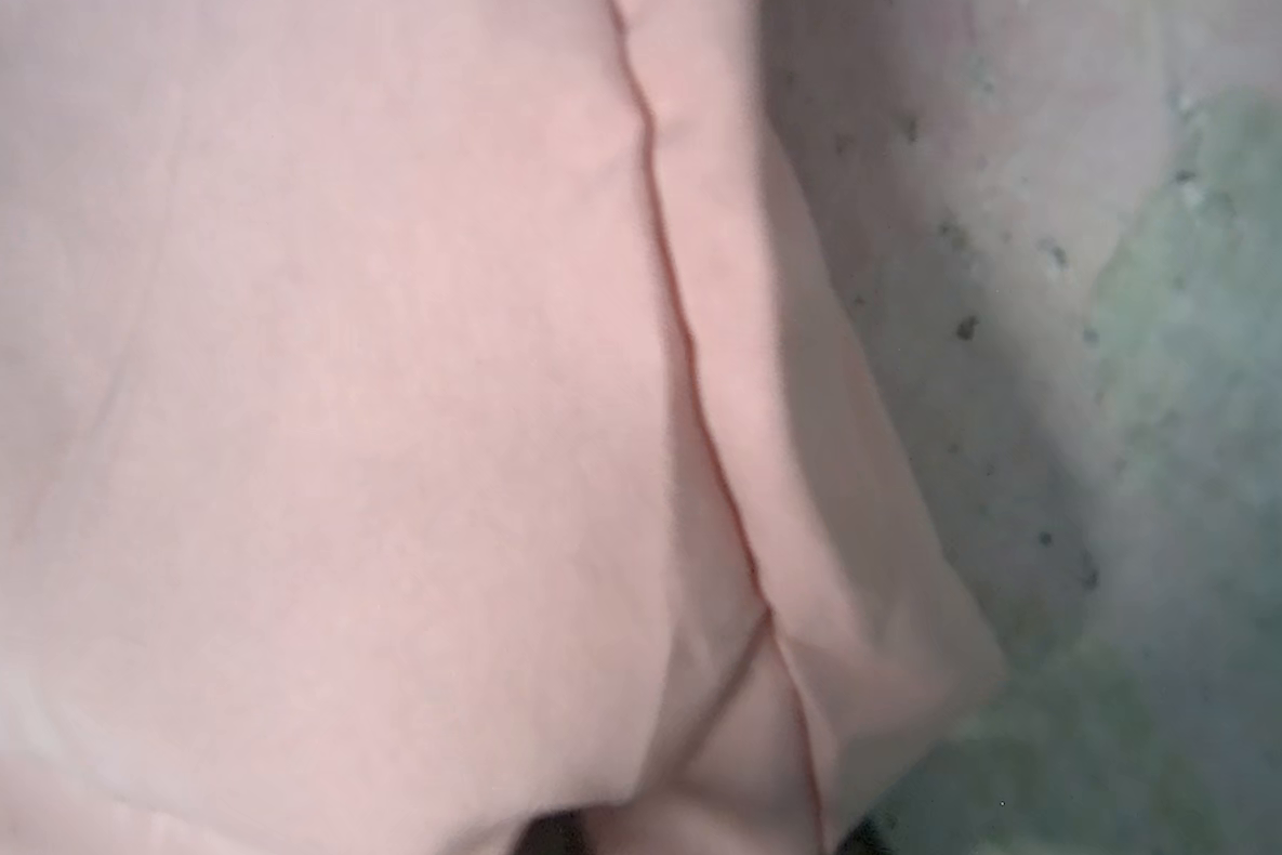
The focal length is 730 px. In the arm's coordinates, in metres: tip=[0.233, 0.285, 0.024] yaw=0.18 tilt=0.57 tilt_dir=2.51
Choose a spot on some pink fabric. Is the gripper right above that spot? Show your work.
Pink fabric: pixel (266, 454)
Where the gripper would land: (692, 799)
Gap right in the picture ≈ -0.045 m
Gap up in the picture ≈ 0.046 m
Picture right, in the arm's axes = (cos(yaw), sin(yaw)) = (cos(0.18), sin(0.18)) = (0.984, 0.179)
Picture up, in the arm's axes = (-sin(yaw), cos(yaw)) = (-0.179, 0.984)
Move = gap right × picture right + gap up × picture up = -0.045 × (0.984, 0.179) + 0.046 × (-0.179, 0.984) = (-0.053, 0.037) m
Goal = tip + move = (0.233, 0.285) + (-0.053, 0.037) = (0.180, 0.322) m
Length of the move = √((-0.053)² + 0.037²) = 0.065 m
Lined up (within 0.02 m)? 0.065 ≥ 0.02, so no
